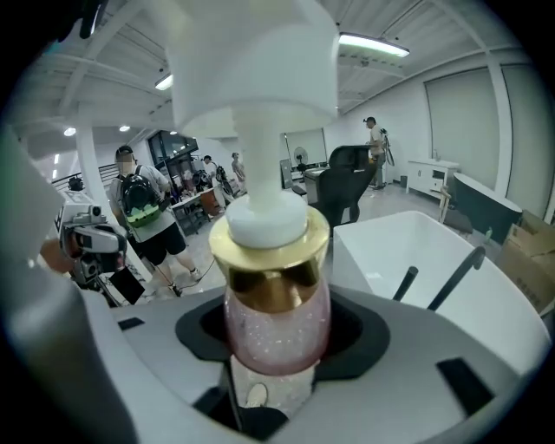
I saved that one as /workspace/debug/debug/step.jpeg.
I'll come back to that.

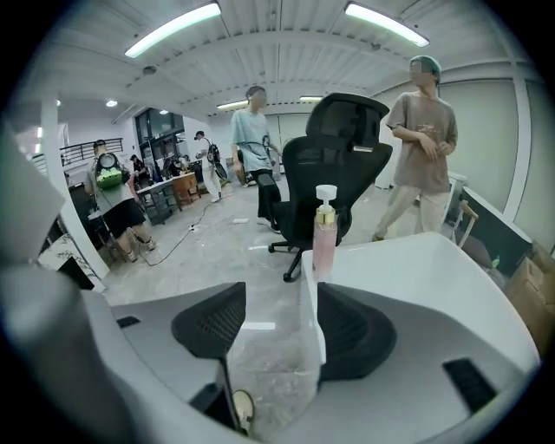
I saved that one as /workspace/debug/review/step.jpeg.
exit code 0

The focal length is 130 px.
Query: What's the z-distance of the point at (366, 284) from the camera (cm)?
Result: 29.4
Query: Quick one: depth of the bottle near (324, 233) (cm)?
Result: 24.3
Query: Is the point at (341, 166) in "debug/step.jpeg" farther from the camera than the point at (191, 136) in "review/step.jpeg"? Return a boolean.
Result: False
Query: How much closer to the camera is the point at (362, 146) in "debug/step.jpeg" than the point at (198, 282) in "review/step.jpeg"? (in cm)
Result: 33.4
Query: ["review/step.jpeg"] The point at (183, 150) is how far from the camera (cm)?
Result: 445.2
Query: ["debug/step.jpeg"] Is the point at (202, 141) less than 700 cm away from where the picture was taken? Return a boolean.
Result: True
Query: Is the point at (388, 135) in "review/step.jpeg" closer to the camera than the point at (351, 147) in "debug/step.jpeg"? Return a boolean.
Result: False
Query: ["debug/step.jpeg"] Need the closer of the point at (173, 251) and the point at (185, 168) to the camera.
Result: point at (173, 251)
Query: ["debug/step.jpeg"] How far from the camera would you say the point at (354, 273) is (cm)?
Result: 56.4
